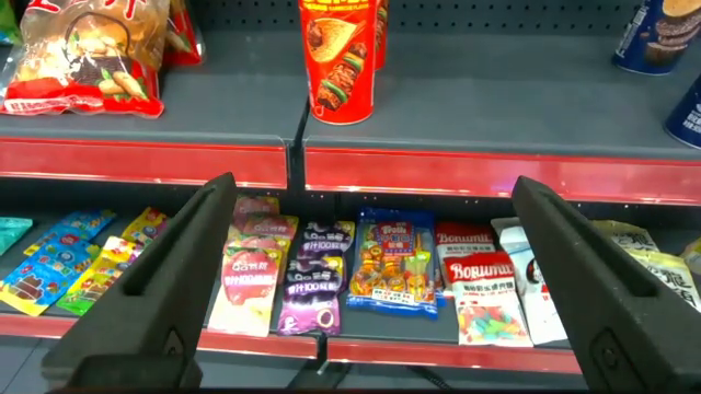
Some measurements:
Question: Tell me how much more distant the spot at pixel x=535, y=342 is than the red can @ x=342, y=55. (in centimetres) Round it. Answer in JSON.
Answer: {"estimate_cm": 31}

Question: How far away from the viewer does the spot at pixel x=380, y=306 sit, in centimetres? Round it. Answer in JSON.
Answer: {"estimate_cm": 64}

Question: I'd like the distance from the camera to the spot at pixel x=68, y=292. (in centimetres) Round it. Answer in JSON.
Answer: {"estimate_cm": 71}

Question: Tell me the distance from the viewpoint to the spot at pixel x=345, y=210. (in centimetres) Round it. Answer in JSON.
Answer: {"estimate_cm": 79}

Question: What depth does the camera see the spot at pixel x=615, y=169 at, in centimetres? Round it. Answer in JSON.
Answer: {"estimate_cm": 32}

